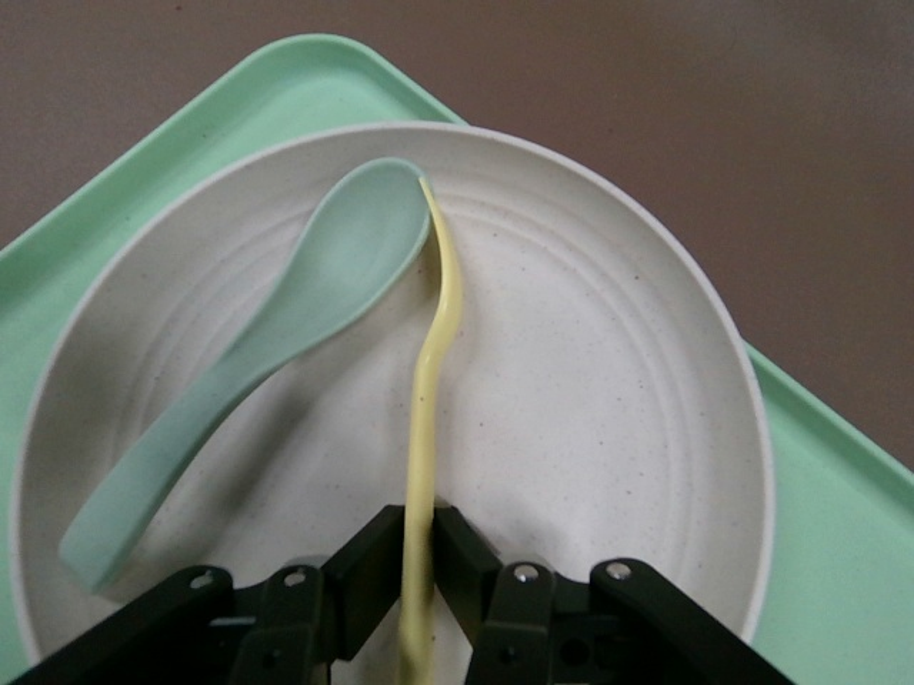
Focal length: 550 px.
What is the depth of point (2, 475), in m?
0.170
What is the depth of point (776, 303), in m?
0.181
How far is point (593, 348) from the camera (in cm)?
17.2
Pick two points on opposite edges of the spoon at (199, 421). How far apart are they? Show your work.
Physical size ≈ 14.1 cm
Edge pixels: (71, 568), (420, 170)
Size in pixels = √((420 − 71)² + (568 − 170)²) = 529 px
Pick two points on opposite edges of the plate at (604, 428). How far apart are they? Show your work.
Physical size ≈ 19.1 cm
Edge pixels: (35, 395), (752, 376)
Size in pixels = √((752 − 35)² + (395 − 376)²) = 717 px
